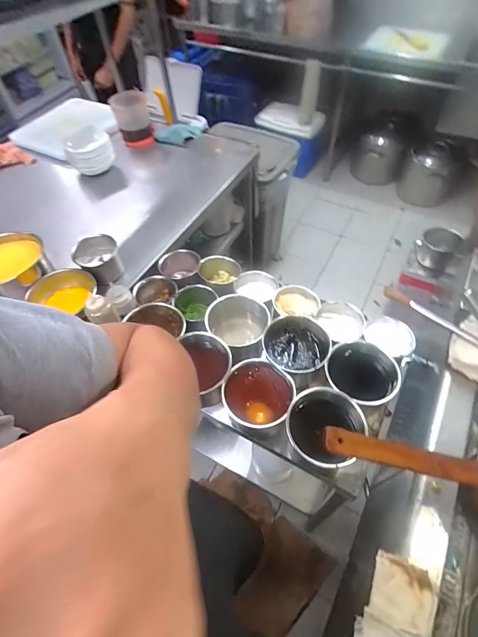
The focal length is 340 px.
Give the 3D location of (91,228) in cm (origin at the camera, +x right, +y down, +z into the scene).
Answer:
(-64.3, -39.5, 148.4)

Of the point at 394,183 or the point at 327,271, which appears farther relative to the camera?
the point at 394,183

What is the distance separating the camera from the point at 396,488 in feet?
2.921

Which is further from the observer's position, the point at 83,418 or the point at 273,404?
the point at 273,404

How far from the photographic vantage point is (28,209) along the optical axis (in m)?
1.471

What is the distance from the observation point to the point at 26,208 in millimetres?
1473

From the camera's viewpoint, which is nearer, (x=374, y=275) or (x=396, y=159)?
(x=374, y=275)

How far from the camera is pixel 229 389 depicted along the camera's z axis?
2.470ft

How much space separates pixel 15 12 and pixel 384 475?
1.472 m

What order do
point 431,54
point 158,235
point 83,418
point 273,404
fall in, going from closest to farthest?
point 83,418 < point 273,404 < point 158,235 < point 431,54

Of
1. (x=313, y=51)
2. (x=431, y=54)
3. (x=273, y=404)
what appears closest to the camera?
(x=273, y=404)

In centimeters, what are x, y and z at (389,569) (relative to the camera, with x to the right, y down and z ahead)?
(26.8, 44.6, 60.4)

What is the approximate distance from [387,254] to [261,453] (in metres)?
1.539

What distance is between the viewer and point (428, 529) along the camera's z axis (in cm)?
65.5

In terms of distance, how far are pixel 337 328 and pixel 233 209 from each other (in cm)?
84.2

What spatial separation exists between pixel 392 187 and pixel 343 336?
2106mm

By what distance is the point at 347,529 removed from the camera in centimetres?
132.8

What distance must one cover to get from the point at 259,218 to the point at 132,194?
0.658 m

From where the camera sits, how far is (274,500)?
1.383 m

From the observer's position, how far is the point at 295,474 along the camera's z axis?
1202 mm

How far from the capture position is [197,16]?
2.105 meters

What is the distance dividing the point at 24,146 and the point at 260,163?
3.523 feet

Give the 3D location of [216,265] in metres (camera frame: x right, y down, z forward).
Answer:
(-0.067, -0.160, 1.022)
